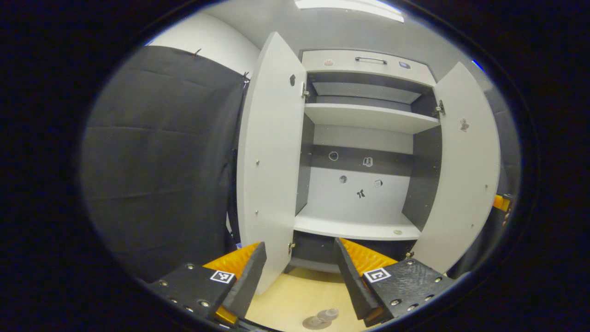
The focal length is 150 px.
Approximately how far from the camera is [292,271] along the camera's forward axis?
557 mm

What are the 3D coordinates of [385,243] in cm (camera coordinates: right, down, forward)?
(48.5, 46.7, 58.8)

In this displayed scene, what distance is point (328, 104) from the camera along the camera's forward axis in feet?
1.486

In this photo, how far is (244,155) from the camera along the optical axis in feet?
0.763

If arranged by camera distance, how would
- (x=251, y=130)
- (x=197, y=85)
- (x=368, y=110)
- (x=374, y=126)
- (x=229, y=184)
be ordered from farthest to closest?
(x=229, y=184), (x=197, y=85), (x=374, y=126), (x=368, y=110), (x=251, y=130)

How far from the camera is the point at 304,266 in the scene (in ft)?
1.566

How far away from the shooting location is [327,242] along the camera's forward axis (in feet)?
2.169

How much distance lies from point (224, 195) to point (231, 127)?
0.652 m

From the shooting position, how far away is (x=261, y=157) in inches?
10.98

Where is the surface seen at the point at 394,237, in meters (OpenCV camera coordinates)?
(0.348, 0.278, 0.377)

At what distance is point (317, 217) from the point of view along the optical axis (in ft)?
1.945

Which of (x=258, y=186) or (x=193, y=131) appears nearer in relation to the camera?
(x=258, y=186)

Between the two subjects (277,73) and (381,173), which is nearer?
(277,73)

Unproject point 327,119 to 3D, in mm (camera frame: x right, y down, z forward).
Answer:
(136, -236, 589)

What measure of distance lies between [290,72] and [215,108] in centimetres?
91.2

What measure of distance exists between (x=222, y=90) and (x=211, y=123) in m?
0.366

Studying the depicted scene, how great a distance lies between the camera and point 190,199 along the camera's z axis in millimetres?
822

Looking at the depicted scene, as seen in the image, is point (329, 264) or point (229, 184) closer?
point (329, 264)

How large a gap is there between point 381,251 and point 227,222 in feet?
3.918

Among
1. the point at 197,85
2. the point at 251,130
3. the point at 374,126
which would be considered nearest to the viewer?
the point at 251,130

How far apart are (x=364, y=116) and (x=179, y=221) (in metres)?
1.269

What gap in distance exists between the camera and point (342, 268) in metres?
0.101

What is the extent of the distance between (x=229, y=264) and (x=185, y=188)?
3.227 feet
